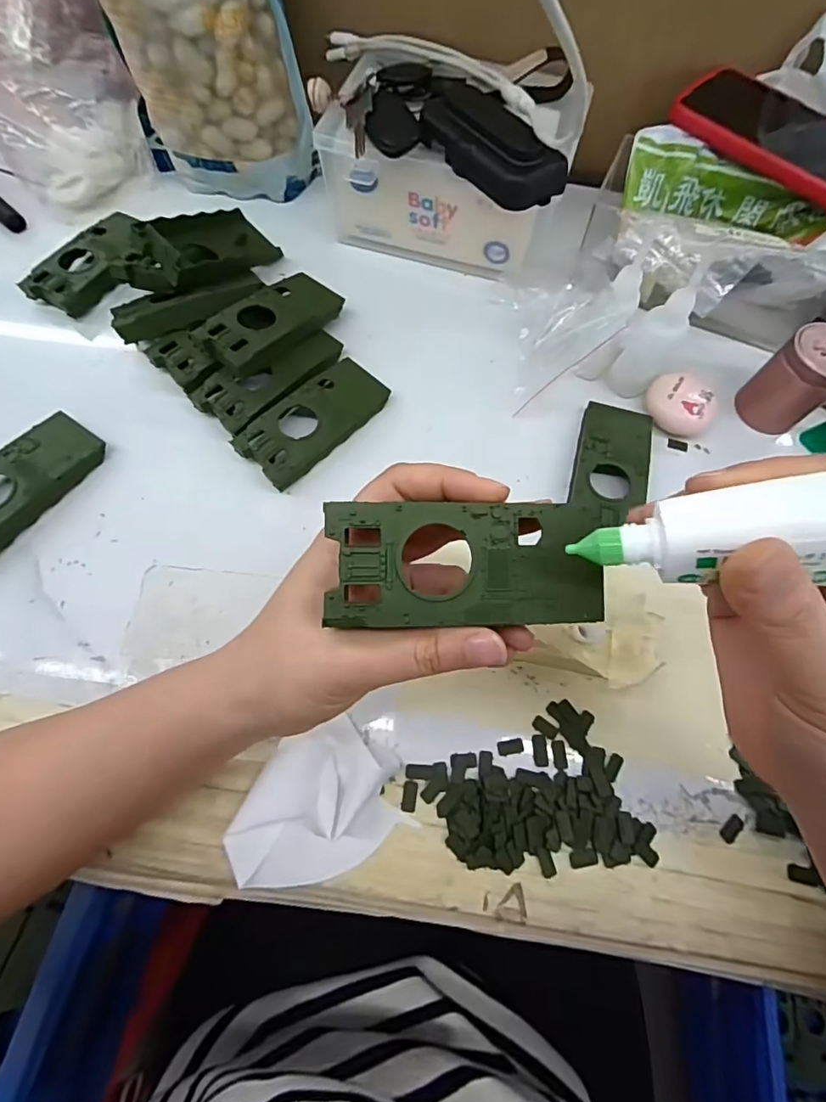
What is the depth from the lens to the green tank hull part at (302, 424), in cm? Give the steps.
Edge pixels: (258, 465), (368, 372)
Actual span across the view ≈ 9.8 cm
Span in pixels = √((368 - 258)² + (465 - 372)²) = 144 px
Focal length ≈ 510 px
Depth = focal length · actual span / span in pixels = 510 · 9.8 / 144 = 34.7 cm
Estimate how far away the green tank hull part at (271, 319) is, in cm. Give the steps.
Edge pixels: (216, 360), (323, 285)
Actual span across the view ≈ 9.3 cm
Span in pixels = √((323 - 216)² + (360 - 285)²) = 131 px
Depth = focal length · actual span / span in pixels = 510 · 9.3 / 131 = 36.2 cm
